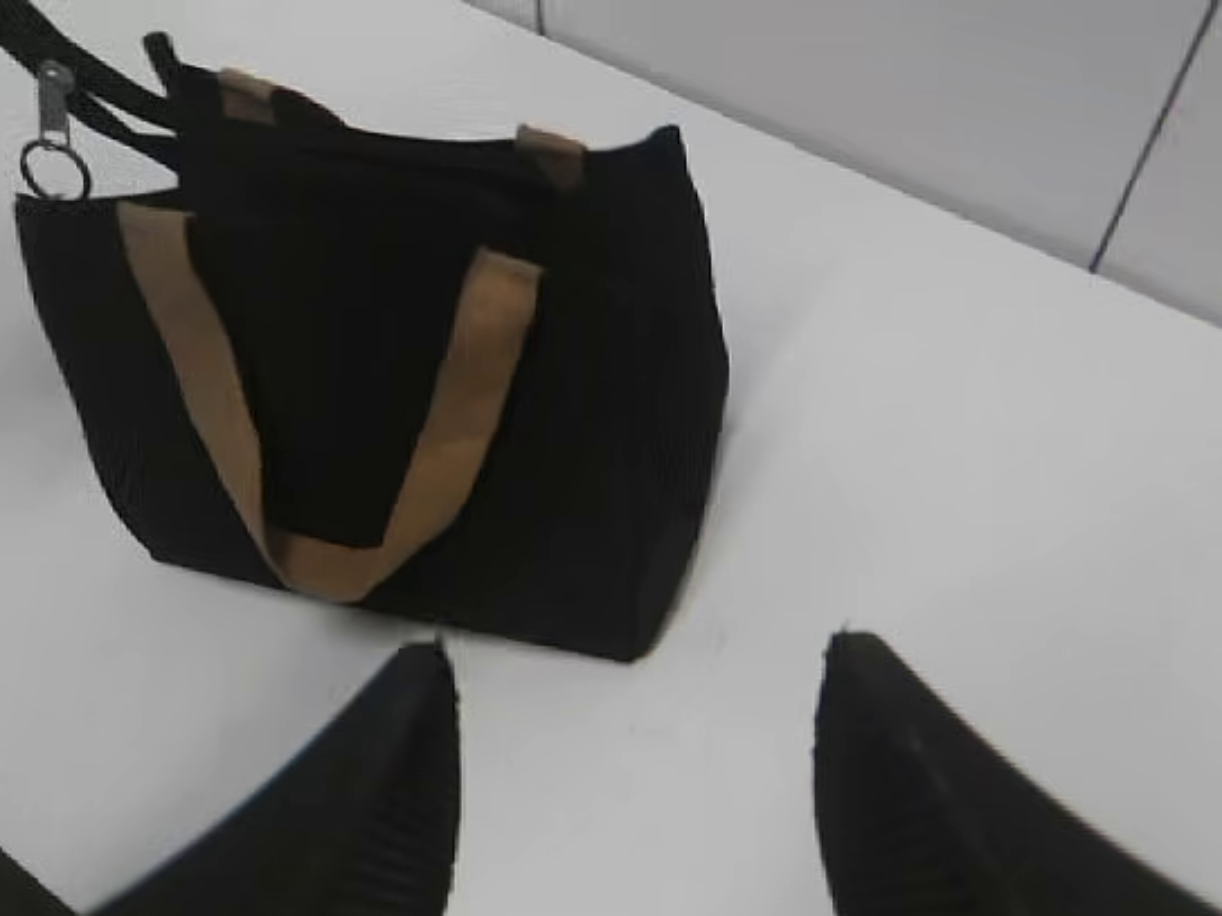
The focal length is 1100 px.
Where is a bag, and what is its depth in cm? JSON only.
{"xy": [379, 340], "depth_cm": 40.5}
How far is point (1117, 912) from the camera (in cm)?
7.2
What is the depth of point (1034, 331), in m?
0.604
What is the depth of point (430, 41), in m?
0.748
